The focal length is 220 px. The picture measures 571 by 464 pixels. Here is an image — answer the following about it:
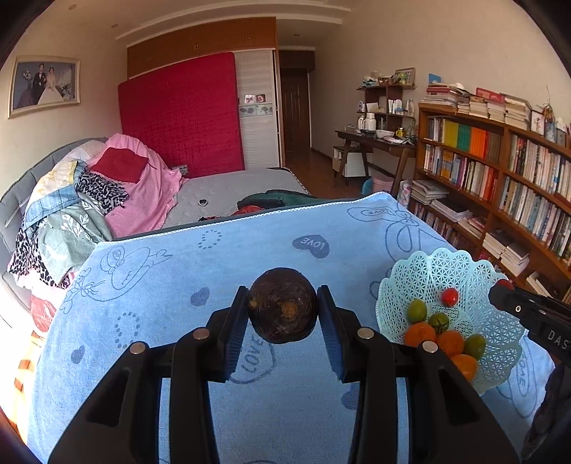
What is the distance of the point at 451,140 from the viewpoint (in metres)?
1.146

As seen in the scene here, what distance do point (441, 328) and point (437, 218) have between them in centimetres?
164.4

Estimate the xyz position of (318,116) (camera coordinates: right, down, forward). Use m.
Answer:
(0.792, -2.665, 4.364)

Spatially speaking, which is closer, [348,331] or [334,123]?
[348,331]

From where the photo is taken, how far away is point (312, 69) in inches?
157.07

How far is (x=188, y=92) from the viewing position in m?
2.294

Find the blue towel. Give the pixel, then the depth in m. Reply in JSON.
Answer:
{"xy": [178, 286], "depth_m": 0.323}

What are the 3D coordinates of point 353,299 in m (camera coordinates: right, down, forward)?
(0.099, 0.090, 0.290)

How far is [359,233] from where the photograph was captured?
0.421m

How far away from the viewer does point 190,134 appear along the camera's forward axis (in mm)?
2557

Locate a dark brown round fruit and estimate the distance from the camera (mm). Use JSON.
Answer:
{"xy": [283, 305], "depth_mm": 106}

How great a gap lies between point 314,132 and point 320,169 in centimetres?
183.3

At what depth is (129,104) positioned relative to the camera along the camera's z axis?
2.175 meters

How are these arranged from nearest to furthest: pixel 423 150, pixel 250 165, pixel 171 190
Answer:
pixel 423 150 → pixel 171 190 → pixel 250 165

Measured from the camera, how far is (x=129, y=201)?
105.5 centimetres

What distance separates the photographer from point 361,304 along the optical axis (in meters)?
0.280

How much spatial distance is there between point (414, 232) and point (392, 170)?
2162mm

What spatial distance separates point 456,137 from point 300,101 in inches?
180.17

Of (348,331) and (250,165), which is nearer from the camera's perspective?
(348,331)
